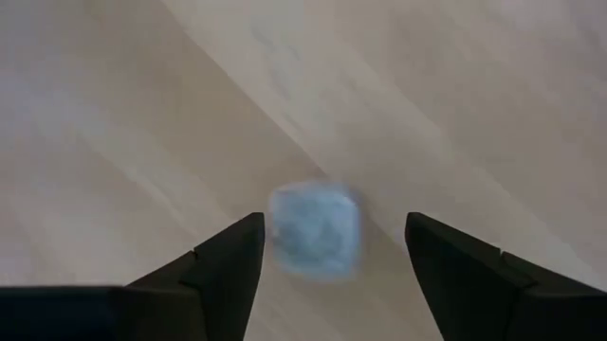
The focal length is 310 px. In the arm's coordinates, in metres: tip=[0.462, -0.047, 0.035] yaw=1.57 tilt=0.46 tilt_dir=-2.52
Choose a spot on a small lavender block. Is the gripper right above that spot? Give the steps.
Small lavender block: at (315, 230)
Spot straight below the gripper: (344, 216)
Gap right in the image ≈ -0.011 m
Gap up in the image ≈ -0.006 m
Image right, in the arm's axes = (cos(yaw), sin(yaw)) = (cos(1.57), sin(1.57)) = (0.001, 1.000)
Image up, in the arm's axes = (-sin(yaw), cos(yaw)) = (-1.000, 0.001)
Move = gap right * image right + gap up * image up = -0.011 * (0.001, 1.000) + (-0.006) * (-1.000, 0.001) = (0.006, -0.011) m
Target = tip + move = (0.462, -0.047) + (0.006, -0.011) = (0.468, -0.058) m
Length of the move = sqrt(0.006^2 + (-0.011)^2) = 0.013 m
Lined up (within 0.02 m)? 0.013 < 0.02, so yes
